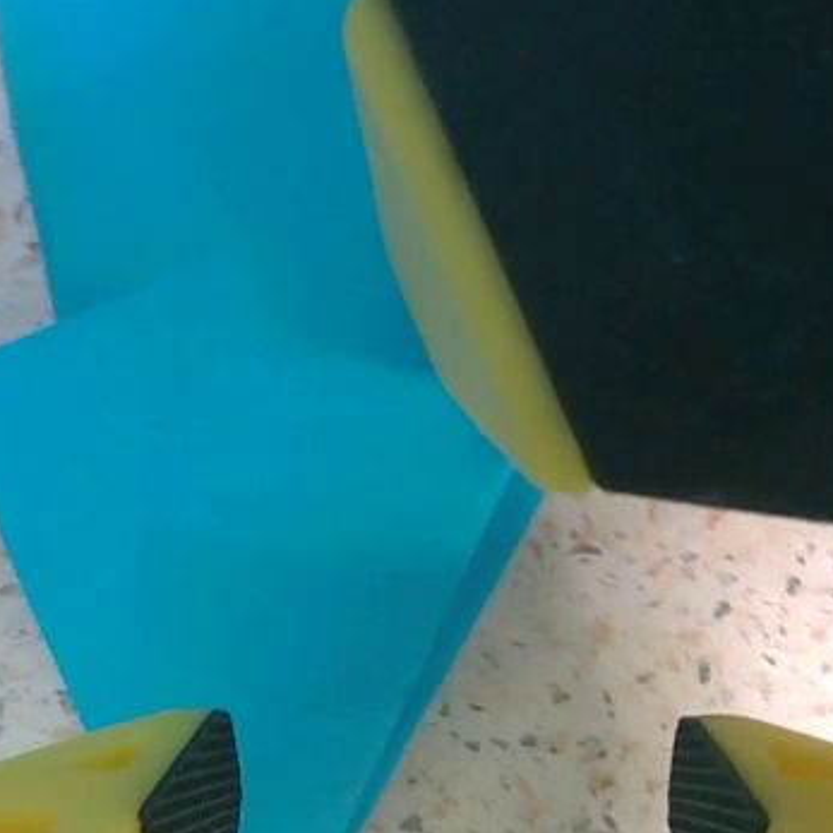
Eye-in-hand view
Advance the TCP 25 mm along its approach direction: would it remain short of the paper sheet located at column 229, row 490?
Yes

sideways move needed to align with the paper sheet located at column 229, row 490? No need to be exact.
3 cm to the left

